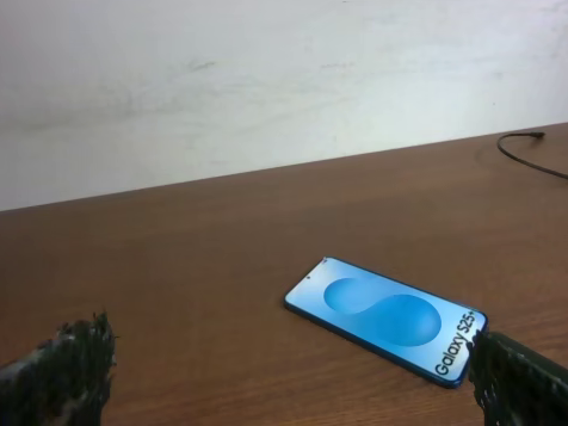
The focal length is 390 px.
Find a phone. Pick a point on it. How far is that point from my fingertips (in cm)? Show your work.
Where the fingertips would meet: pixel (295, 349), depth ≈ 9.5 cm
Phone: pixel (402, 322), depth ≈ 31.4 cm
Ahead = object depth - fingertip depth = 31.4 - 9.5 = 21.9 cm
Right of the fingertips ≈ 8.5 cm
Down from the fingertips ≈ 5.6 cm
Total distance = sqrt(ahead^2 + right^2 + down^2) = sqrt(21.9^2 + 8.5^2 + 5.6^2) = 24.1 cm
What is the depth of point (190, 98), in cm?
56.2
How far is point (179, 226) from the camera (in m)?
0.499
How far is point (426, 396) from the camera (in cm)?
26.2
